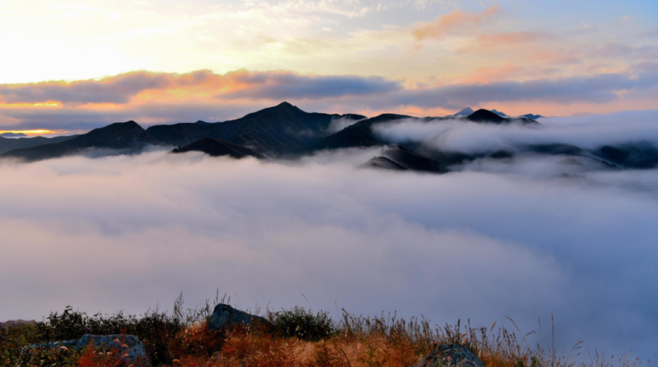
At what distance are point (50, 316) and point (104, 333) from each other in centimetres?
184

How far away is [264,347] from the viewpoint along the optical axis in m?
7.91

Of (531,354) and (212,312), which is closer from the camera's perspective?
(531,354)

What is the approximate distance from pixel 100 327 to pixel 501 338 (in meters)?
11.9

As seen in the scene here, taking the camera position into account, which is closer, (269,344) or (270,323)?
(269,344)

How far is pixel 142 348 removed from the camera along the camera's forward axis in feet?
26.9

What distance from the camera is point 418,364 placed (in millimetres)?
6301

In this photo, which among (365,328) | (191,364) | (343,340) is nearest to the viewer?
(191,364)

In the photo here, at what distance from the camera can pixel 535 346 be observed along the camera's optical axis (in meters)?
7.61

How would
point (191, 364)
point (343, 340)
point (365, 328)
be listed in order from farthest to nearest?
1. point (365, 328)
2. point (343, 340)
3. point (191, 364)

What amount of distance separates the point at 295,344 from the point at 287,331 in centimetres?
189

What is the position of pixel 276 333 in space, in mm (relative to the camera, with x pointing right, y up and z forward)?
(-1509, -4338, 10469)

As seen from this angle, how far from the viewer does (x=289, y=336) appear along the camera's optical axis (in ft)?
34.2

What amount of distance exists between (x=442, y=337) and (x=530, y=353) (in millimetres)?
1787

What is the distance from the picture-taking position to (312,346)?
8.48 m

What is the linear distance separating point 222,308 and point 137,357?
3.89 meters

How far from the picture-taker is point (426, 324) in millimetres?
8875

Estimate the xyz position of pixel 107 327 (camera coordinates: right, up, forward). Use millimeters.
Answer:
(-7227, -4693, 11844)

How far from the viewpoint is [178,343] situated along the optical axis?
8898 mm

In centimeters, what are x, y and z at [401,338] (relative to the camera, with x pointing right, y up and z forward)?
(169, -360, 842)

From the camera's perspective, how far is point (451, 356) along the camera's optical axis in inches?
228

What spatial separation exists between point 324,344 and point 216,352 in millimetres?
3298
